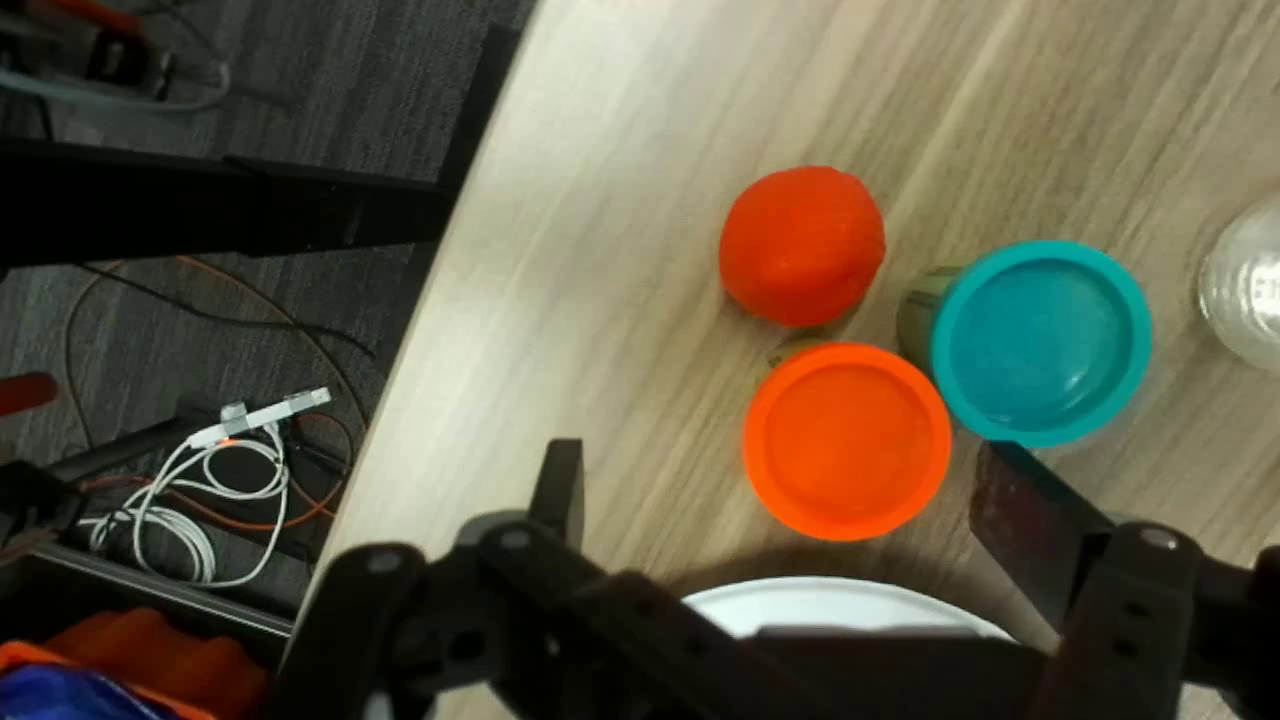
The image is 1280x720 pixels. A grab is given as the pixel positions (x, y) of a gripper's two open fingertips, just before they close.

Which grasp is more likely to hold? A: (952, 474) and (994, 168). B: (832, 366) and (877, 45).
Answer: A

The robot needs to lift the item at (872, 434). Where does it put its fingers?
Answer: [[904, 246], [1011, 440]]

